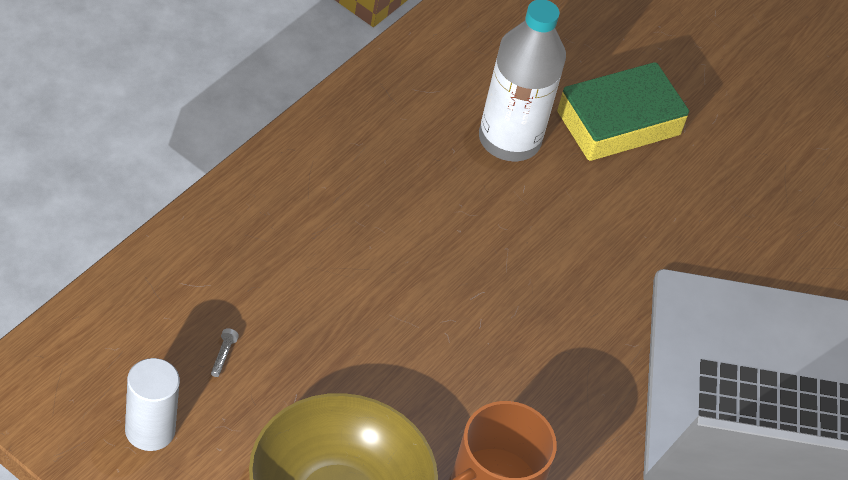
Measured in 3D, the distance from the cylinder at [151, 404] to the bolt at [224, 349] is 0.14 m.
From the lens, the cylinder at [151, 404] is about 1.79 m away.
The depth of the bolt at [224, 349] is 1.91 m.
